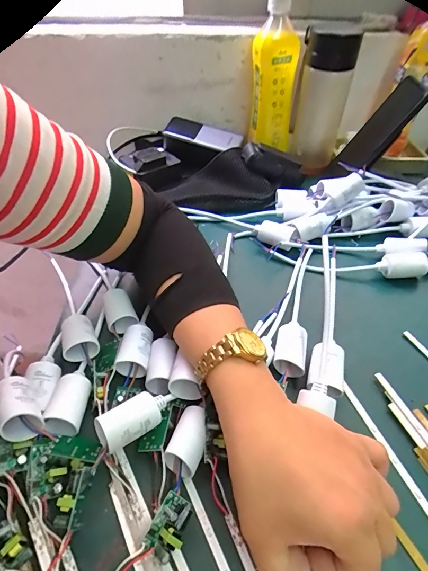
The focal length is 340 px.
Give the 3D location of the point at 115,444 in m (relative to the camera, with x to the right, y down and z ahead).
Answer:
(-0.069, 0.111, 0.238)

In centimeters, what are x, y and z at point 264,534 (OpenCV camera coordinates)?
(2.9, 14.2, 19.5)

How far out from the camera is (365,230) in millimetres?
465

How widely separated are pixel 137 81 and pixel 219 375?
0.528 m

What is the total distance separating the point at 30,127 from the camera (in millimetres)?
228

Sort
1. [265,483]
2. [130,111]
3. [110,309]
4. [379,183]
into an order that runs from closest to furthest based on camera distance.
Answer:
[265,483]
[110,309]
[379,183]
[130,111]

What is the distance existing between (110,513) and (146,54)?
61.8 cm

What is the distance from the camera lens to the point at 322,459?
200 mm

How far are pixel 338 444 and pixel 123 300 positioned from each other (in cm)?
23.8

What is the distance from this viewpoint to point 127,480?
250 mm

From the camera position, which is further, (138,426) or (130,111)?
(130,111)

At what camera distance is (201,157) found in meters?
0.566

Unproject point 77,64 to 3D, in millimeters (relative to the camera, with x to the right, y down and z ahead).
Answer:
(-218, -352, 545)

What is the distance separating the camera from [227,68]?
0.579 metres

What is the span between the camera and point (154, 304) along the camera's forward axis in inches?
12.75

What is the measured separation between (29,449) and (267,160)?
47.8 cm

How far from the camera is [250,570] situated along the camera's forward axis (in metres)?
0.216

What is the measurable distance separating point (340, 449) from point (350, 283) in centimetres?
24.7

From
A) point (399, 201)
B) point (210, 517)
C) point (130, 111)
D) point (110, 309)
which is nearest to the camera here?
point (210, 517)

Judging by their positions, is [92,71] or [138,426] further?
[92,71]

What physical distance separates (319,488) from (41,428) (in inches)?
7.55

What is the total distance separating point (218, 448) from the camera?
255 millimetres

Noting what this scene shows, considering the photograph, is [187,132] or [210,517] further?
[187,132]
